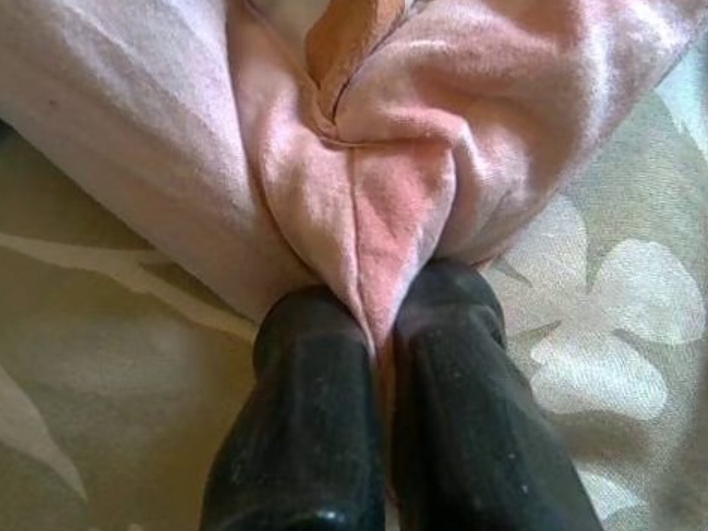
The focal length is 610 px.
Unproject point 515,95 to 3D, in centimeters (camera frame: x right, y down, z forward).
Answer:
(2.3, -2.5, 8.8)

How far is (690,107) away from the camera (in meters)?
0.105

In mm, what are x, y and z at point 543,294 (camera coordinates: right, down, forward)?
(32, 5, 100)

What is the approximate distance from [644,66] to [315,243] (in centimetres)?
5.7

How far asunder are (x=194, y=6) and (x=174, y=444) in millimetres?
71

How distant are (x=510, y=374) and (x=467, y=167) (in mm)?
33

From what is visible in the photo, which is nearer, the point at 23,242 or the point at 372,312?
the point at 372,312

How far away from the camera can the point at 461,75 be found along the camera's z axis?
0.087 meters

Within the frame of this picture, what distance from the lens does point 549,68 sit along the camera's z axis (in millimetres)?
85

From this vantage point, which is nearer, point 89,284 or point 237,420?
point 237,420

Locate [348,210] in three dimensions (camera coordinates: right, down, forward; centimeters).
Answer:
(-0.1, -0.8, 8.5)

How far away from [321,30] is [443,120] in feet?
0.083

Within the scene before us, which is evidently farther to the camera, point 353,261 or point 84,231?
point 84,231

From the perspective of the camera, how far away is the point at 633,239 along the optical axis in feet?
0.340

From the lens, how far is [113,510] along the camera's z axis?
0.103 meters

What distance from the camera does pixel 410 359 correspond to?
7.1cm

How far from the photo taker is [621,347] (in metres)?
0.100

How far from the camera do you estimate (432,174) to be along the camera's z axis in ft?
0.286

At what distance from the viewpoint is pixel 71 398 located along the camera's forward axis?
104mm

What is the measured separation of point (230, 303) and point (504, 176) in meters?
0.048

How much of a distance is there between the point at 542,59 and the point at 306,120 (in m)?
0.036
